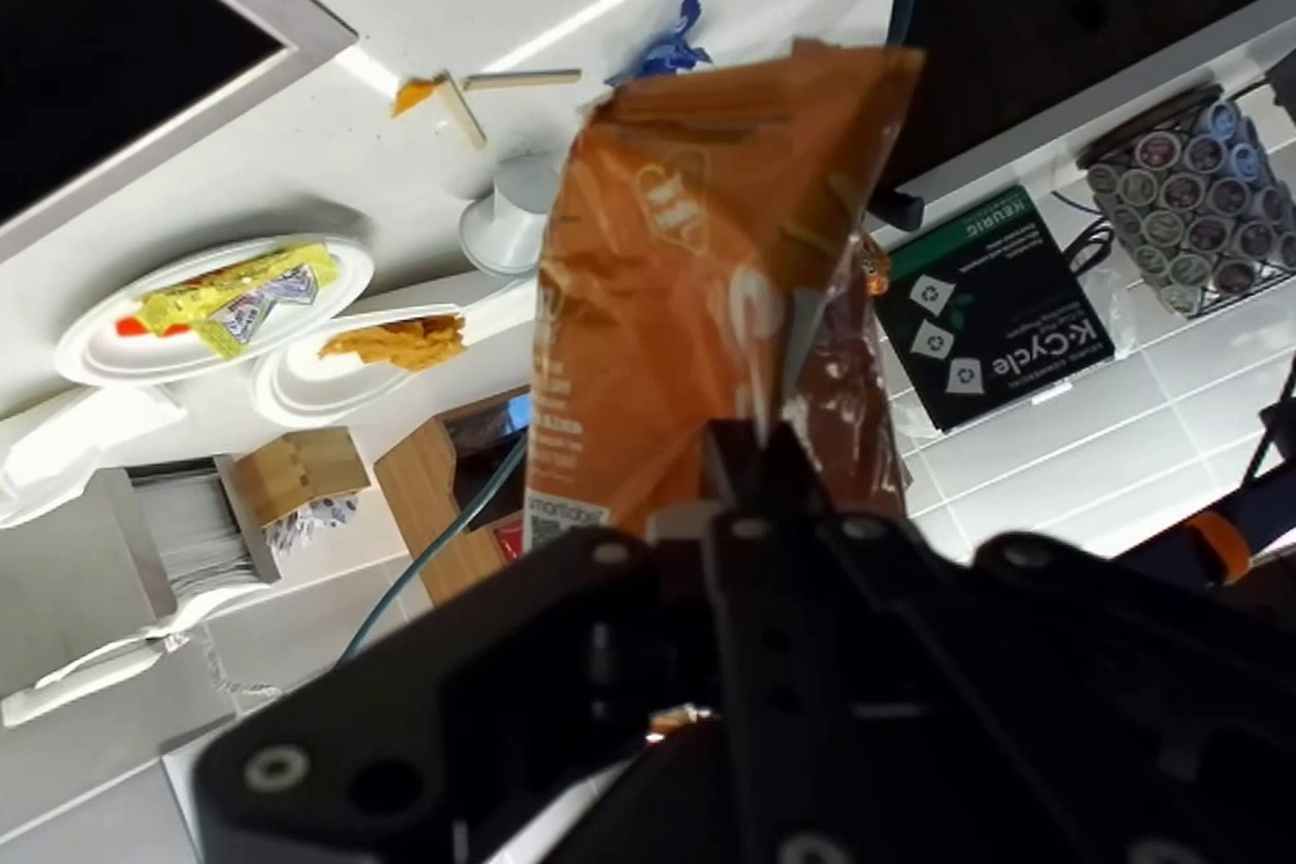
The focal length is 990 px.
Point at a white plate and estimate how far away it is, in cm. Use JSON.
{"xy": [103, 359], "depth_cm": 46.6}
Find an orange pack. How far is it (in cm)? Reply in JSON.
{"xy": [726, 159], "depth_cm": 15.9}
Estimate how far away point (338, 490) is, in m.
0.847
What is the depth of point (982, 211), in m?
1.342
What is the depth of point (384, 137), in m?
0.400
